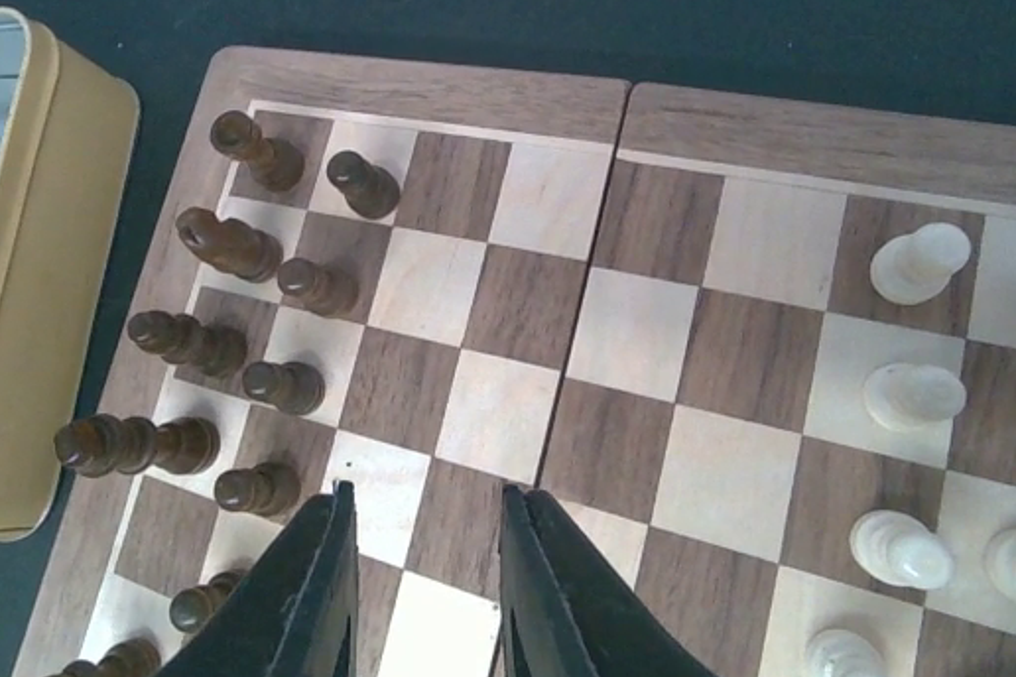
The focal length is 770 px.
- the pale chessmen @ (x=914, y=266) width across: 14 millimetres
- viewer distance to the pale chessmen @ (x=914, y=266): 171 millimetres
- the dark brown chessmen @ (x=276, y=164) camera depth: 236 millimetres
